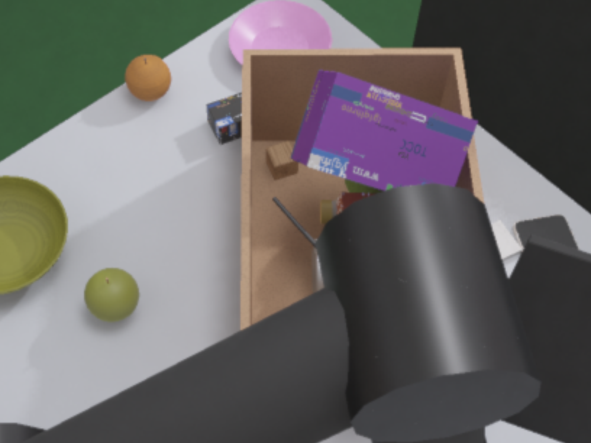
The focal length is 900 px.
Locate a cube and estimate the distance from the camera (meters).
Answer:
[281, 161], 1.156 meters

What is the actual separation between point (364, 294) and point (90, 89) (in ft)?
6.83

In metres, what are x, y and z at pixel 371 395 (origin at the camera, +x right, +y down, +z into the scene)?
(0.041, 0.094, 0.480)

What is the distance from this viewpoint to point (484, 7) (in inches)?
64.63

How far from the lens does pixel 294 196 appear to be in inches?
45.96

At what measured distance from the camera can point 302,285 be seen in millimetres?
1097

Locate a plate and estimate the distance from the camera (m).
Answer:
(278, 28), 1.323 m

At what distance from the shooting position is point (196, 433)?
524 millimetres

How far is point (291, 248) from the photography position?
3.691ft

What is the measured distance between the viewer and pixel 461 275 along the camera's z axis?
494 mm

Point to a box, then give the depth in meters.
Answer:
(380, 135), 0.951 meters

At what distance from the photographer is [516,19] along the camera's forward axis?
62.87 inches

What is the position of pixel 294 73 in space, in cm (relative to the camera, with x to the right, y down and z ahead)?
(-0.1, -18.0, 110.0)

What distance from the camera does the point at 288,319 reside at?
532 millimetres
